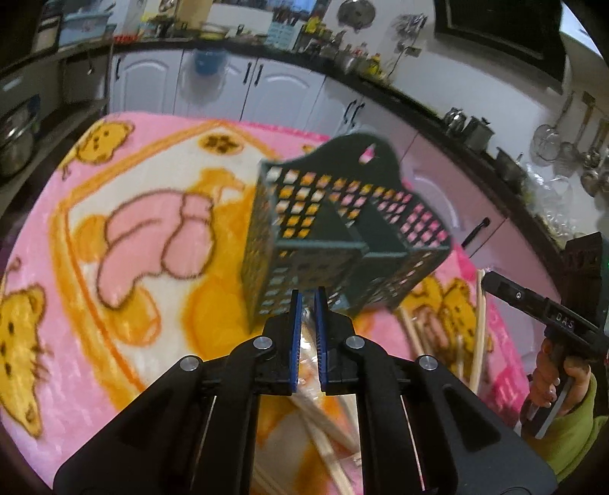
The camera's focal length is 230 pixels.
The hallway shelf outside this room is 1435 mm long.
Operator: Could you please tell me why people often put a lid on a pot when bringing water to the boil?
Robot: A lid keeps heat in, so the water boils faster.
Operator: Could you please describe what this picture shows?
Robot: A black two-fingered gripper is in front of a dark perforated plastic holder above a colourful blanket with cartoon bears, with kitchen cabinets behind and a hand holding another device at the right.
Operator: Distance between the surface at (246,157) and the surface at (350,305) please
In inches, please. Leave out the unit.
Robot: 12.1
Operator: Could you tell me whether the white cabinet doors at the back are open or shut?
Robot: Shut
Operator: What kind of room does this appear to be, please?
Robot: A kitchen
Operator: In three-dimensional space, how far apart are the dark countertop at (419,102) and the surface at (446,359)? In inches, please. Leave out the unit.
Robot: 43.9
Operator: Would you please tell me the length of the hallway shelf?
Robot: 1435 mm
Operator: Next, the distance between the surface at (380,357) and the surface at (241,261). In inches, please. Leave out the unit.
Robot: 7.7
